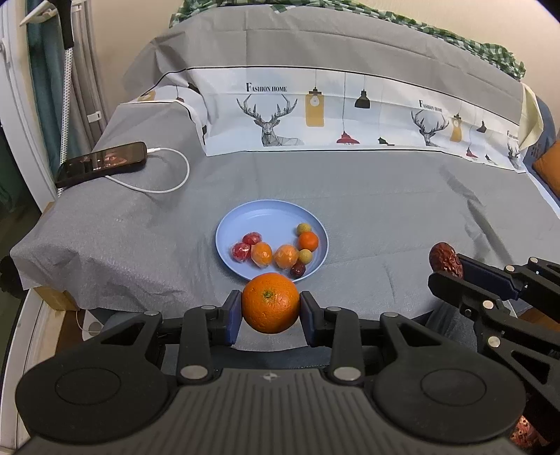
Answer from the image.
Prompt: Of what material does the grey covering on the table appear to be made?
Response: The grey covering appears to be made of fabric.

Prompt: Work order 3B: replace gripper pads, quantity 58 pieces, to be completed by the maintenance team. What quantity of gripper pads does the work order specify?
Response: 58 pieces

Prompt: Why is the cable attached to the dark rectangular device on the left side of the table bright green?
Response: The cable attached to that device is white, not bright green.

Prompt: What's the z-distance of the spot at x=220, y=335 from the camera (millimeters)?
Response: 97 mm

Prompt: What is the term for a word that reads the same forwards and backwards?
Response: A palindrome

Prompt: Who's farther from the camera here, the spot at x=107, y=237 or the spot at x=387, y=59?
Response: the spot at x=387, y=59

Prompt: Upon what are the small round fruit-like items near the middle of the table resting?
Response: A light blue plate

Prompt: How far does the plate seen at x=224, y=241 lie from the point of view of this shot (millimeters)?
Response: 460 mm

